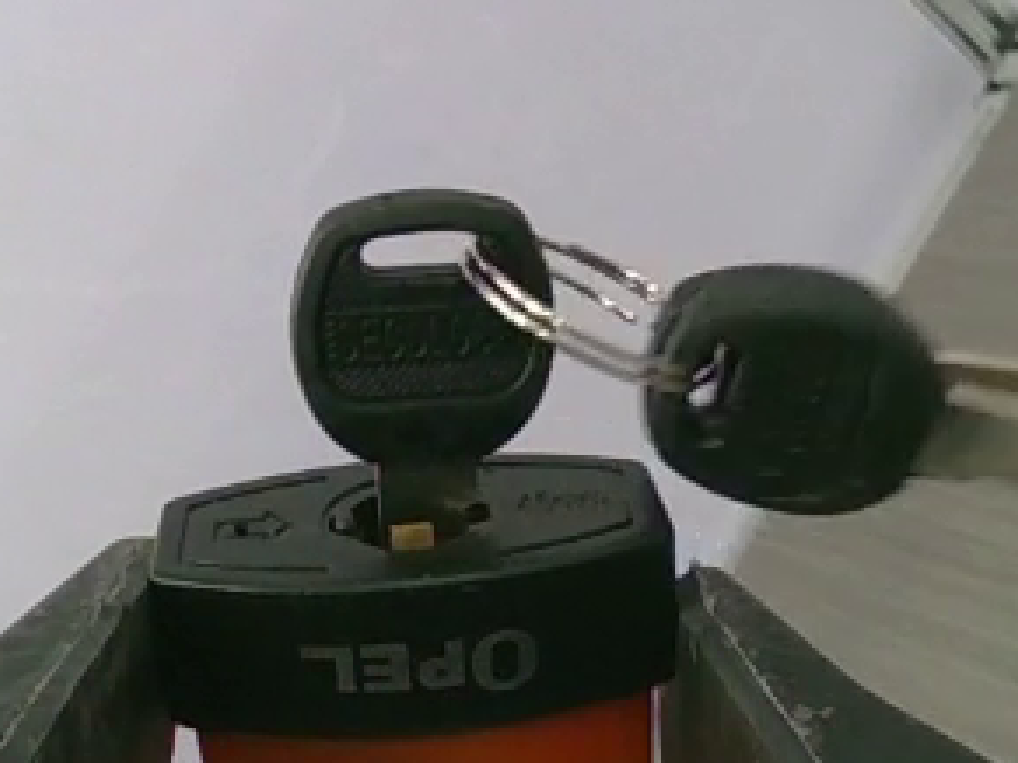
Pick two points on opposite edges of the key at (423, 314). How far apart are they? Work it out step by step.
Actual size ≈ 3.2 cm
Opposite edges: (423, 190), (423, 544)
Size in the image = 544 - 190 = 354 px
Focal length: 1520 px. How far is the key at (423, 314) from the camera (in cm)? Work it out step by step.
Distance from the camera = focal length * actual size / size in the image = 1520 * 3.2 / 354 = 13.7 cm
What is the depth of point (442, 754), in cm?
13.4
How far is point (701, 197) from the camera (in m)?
0.88
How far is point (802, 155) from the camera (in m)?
0.91
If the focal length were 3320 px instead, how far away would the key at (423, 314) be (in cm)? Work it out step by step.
Distance from the camera = focal length * actual size / size in the image = 3320 * 3.2 / 354 = 30.0 cm
